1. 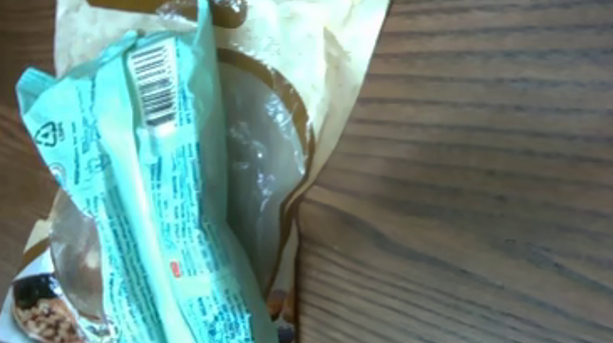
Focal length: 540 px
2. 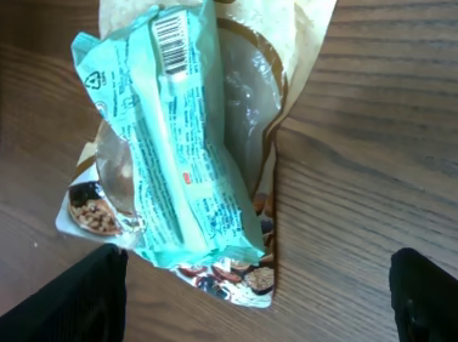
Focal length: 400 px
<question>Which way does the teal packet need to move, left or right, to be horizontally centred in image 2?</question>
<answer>right</answer>
